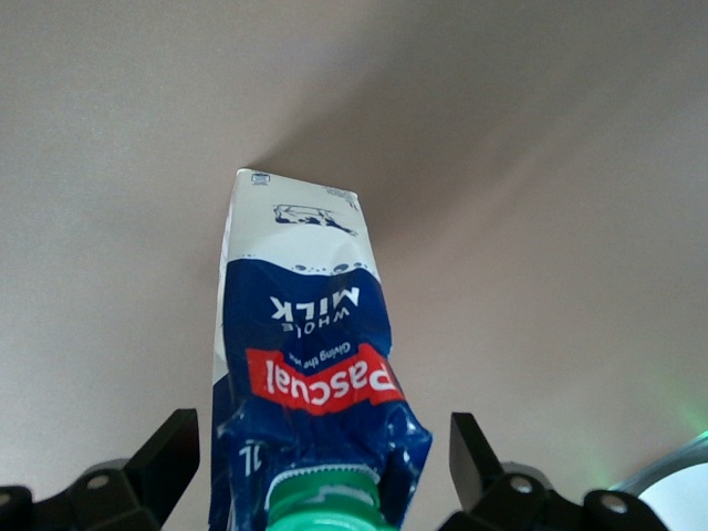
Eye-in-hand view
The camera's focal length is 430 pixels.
Input: Fingertips to the green cap: how far?
Output: 57 millimeters.
